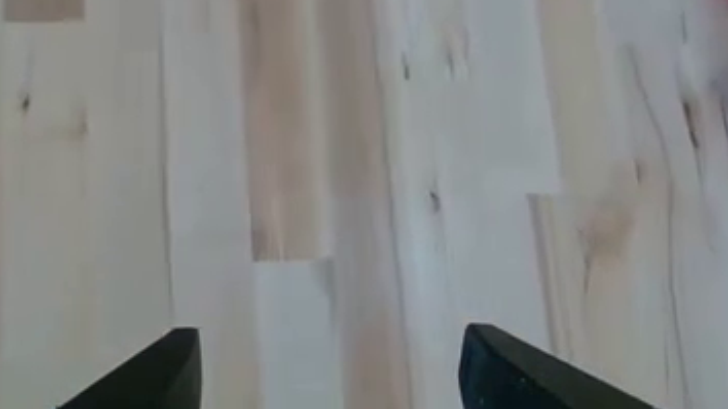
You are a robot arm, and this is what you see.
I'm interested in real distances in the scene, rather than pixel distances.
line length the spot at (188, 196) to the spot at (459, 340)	16.6 centimeters.
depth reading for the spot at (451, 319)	36.5 centimeters.
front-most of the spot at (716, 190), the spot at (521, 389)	The spot at (521, 389).
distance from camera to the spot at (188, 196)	35.6 centimeters.
